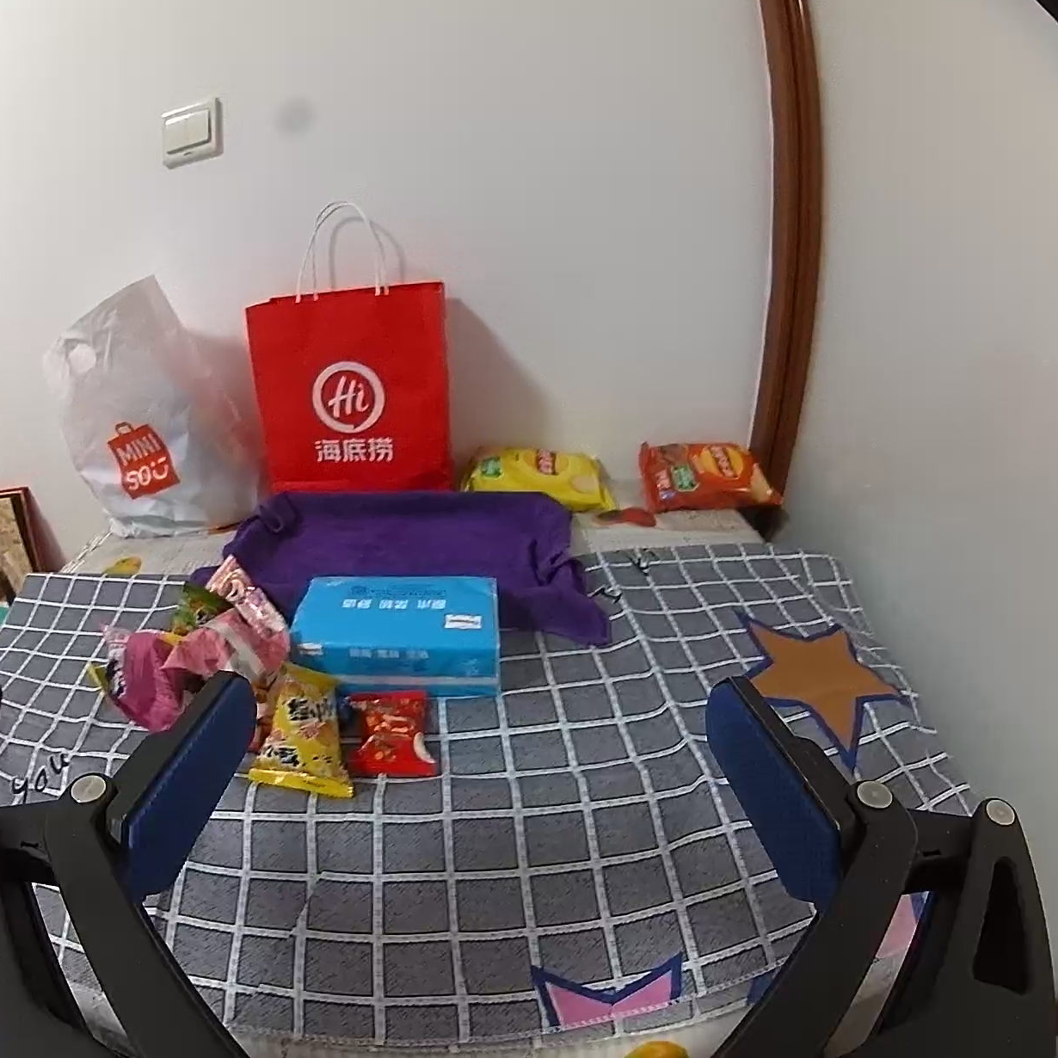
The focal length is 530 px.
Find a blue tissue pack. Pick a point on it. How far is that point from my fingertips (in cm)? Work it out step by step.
Where the fingertips would meet: at (485, 671), depth ≈ 12.9 cm
Blue tissue pack: at (378, 632), depth ≈ 36.9 cm
Forward = object depth − fingertip depth = 36.9 − 12.9 = 24.0 cm
Right of the fingertips ≈ -7.5 cm
Down from the fingertips ≈ 4.0 cm
Straight-line distance = √(forward² + right² + down²) = √(24.0² + (-7.5)² + 4.0²) = 25.5 cm
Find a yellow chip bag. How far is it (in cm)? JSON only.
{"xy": [301, 753], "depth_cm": 29.1}
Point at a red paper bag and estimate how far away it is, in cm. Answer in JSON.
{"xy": [349, 368], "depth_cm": 56.3}
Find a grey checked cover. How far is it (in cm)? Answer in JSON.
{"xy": [579, 838], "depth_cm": 27.4}
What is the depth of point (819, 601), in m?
0.48
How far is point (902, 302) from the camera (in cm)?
40.5
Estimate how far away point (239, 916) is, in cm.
21.8
